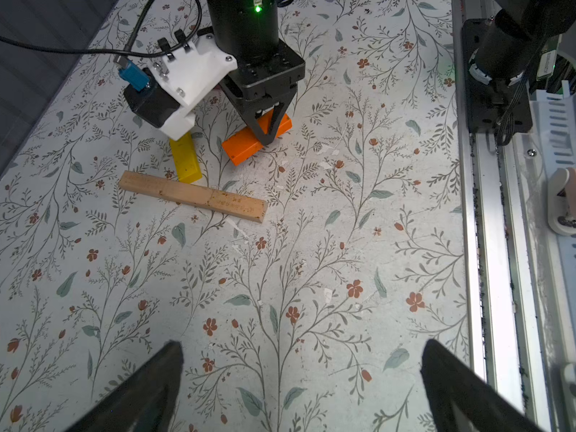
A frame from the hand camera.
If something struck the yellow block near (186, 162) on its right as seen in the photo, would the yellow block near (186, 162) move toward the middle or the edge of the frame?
the edge
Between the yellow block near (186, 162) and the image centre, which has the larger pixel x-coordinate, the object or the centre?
the centre
